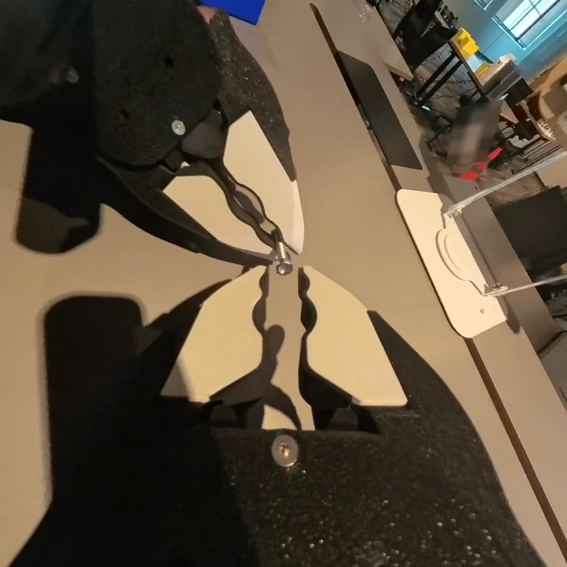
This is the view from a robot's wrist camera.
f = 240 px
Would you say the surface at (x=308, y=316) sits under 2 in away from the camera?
No
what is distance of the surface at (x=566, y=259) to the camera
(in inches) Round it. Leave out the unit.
89
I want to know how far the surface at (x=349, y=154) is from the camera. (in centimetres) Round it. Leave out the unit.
33
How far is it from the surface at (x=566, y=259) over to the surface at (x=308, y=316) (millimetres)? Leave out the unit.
3435
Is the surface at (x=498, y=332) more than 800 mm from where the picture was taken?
No
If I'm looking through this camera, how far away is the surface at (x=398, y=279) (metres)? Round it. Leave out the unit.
0.29
